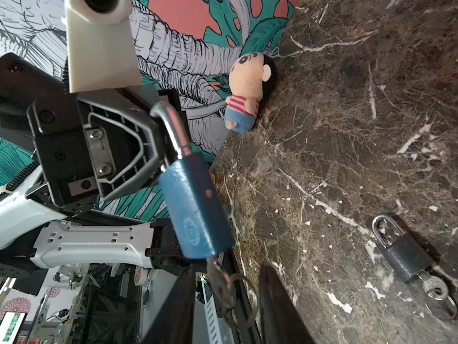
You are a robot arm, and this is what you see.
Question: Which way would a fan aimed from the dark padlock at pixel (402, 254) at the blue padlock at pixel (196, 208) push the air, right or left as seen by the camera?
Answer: Left.

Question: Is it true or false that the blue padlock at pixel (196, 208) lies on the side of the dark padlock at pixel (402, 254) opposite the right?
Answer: True.

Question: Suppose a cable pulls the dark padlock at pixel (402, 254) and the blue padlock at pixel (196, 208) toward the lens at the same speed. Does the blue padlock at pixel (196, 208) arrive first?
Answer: Yes.

